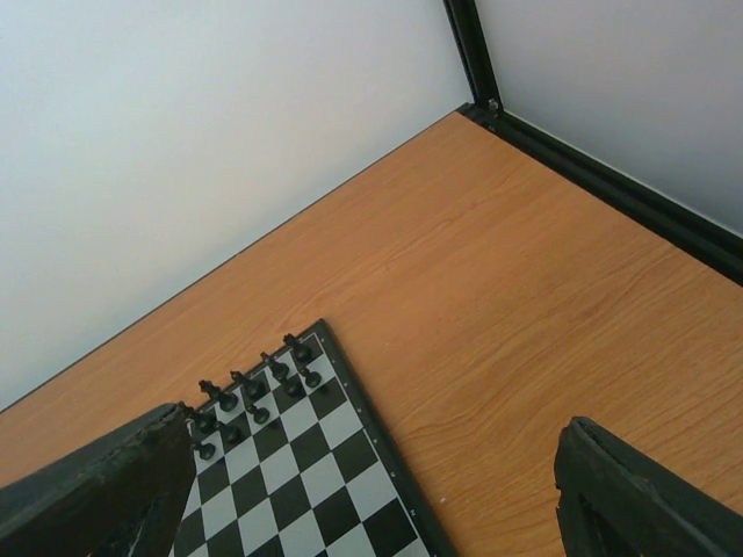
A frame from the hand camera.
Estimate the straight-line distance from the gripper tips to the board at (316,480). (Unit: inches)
12
